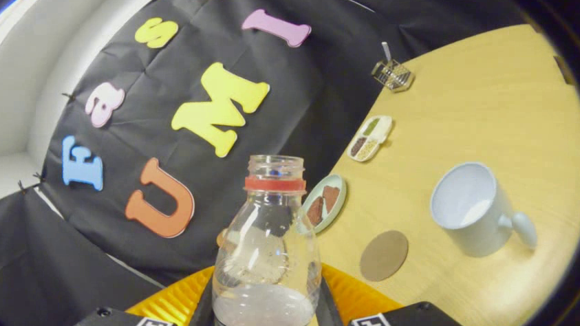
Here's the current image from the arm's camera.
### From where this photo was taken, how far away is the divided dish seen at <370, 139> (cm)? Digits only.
63.5

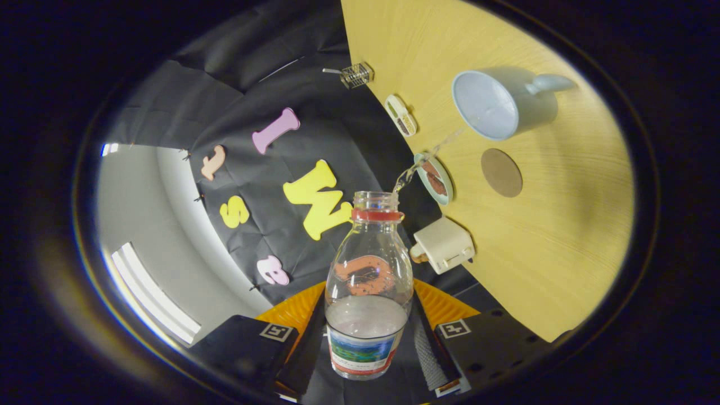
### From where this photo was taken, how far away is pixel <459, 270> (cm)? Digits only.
82.6

